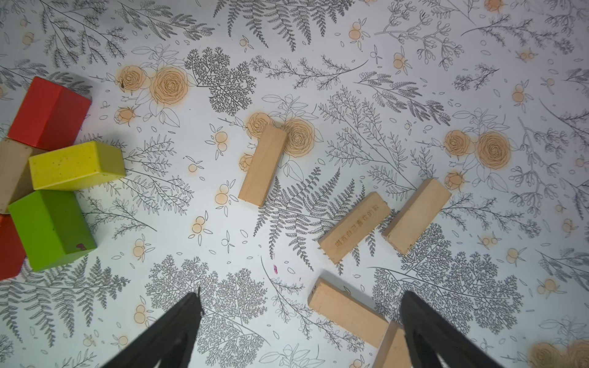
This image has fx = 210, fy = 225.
[request] In the end effector's frame, what displacement reaches the plain tan rectangular wooden block located at (273, 141)? Report lengths in cm. Reply in plain English.
[reply] Estimate: 2.6 cm to the left, 3.2 cm up and 14.2 cm forward.
[request] In the end effector's frame, what displacement reaches the yellow block located at (78, 166)? Report lengths in cm. Reply in plain English.
[reply] Estimate: 20.0 cm to the left, 1.9 cm up and 10.9 cm forward.
[request] In the end effector's frame, what displacement reaches the slanted block located at (60, 114)? Report lengths in cm. Reply in plain English.
[reply] Estimate: 22.9 cm to the left, 5.7 cm up and 14.0 cm forward.
